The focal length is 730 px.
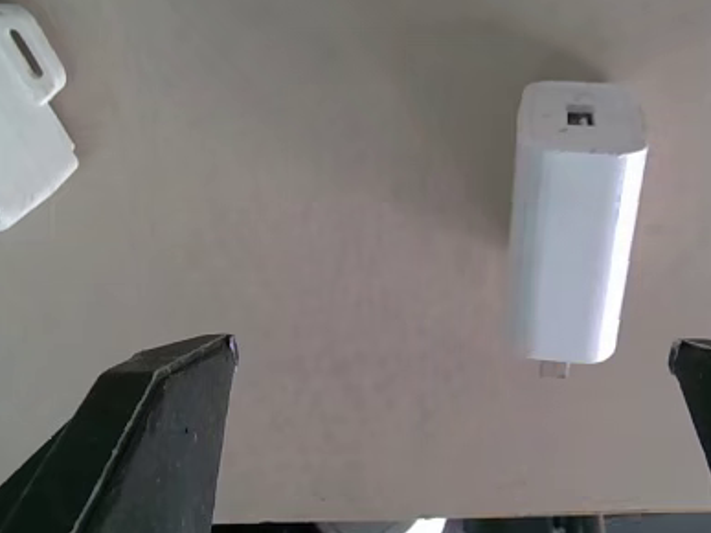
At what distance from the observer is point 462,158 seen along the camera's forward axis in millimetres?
177

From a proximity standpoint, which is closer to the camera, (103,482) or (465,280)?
(103,482)

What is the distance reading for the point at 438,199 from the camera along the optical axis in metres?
0.186

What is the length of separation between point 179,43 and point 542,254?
0.100 metres

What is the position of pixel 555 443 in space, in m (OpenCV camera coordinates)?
(0.065, 0.057, 0.230)

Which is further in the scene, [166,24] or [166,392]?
[166,24]

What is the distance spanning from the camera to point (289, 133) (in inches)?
7.22

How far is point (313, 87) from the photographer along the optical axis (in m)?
0.175

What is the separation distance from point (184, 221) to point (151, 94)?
0.121 feet

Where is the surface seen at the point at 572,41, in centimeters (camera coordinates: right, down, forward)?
(4.7, -4.9, 15.6)

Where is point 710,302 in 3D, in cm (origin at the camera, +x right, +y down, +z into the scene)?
(9.3, 0.9, 18.5)

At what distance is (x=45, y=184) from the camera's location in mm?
180

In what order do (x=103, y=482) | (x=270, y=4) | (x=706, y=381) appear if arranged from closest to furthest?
(x=103, y=482) < (x=706, y=381) < (x=270, y=4)

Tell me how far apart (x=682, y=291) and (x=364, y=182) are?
0.087 meters

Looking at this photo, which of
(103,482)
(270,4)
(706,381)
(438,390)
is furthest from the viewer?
(438,390)

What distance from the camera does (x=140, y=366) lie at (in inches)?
3.29

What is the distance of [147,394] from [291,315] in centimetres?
14.4

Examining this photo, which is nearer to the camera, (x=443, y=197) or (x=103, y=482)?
(x=103, y=482)

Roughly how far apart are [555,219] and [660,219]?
5.6 cm

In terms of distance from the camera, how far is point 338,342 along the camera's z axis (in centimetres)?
22.3

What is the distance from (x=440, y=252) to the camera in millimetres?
196

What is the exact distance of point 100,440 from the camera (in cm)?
6.9

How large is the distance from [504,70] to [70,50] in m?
0.105
